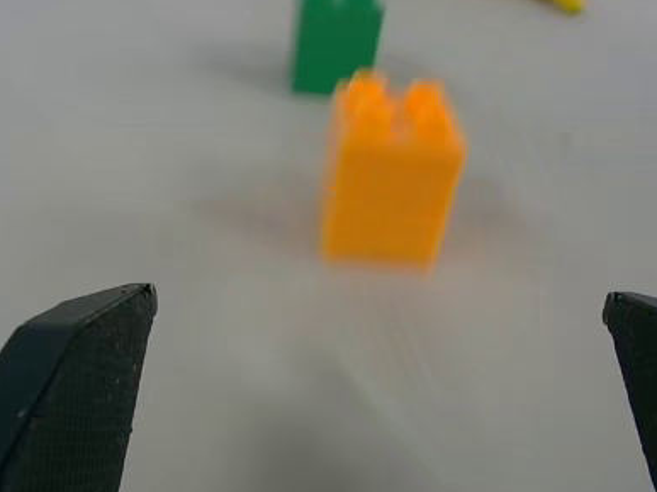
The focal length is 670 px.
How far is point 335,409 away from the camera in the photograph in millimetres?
152

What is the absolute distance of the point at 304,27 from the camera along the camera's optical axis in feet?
0.893

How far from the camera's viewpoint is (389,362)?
16.8 centimetres

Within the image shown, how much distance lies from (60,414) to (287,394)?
0.090 m

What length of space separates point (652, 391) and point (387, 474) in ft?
0.212

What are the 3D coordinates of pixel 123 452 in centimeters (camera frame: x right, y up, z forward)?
(-2.7, -2.7, 8.7)

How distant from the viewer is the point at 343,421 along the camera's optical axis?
0.489 feet

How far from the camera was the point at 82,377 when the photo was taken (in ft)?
0.242

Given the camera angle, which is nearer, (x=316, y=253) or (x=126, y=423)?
(x=126, y=423)

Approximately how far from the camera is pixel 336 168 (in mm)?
183

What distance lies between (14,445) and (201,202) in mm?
157

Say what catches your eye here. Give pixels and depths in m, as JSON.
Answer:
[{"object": "green cube", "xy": [336, 27], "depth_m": 0.273}, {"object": "orange cube", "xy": [391, 167], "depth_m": 0.180}]

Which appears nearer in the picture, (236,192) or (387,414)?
(387,414)

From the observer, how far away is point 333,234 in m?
0.194

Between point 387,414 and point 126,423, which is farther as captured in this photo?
point 387,414

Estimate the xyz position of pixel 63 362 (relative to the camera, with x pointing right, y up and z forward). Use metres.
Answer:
(-0.028, -0.012, 0.070)

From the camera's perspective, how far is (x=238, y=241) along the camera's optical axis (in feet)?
0.660

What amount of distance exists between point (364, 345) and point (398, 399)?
2.1 cm
